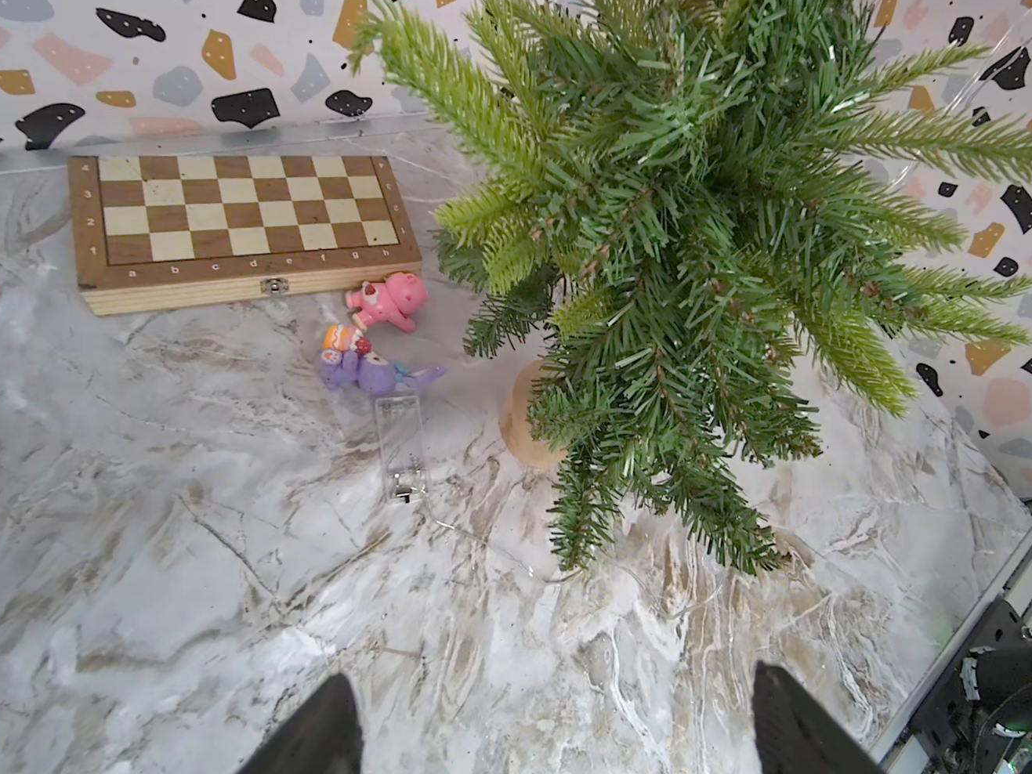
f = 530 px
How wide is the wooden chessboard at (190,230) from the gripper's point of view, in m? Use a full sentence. From the image, the width of the wooden chessboard at (190,230) is estimated at 0.121 metres.
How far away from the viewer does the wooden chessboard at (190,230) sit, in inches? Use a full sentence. From where the picture was taken, the wooden chessboard at (190,230) is about 15.9 inches away.
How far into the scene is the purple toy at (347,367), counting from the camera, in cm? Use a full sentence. From where the picture was taken, the purple toy at (347,367) is about 39.8 centimetres away.
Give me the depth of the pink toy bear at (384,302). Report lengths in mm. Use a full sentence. From where the picture was taken, the pink toy bear at (384,302) is about 443 millimetres away.
